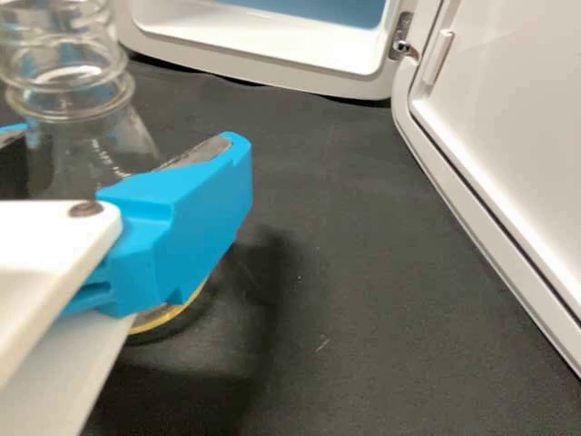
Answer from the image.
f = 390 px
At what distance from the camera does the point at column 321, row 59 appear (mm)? 336 millimetres.
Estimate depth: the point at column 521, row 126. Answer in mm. 207 millimetres.
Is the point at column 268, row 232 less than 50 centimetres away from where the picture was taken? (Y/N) Y.
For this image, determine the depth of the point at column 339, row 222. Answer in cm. 24.7 centimetres.
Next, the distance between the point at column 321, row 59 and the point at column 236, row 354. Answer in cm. 25.5 centimetres.
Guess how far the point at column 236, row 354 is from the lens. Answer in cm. 18.4 centimetres.
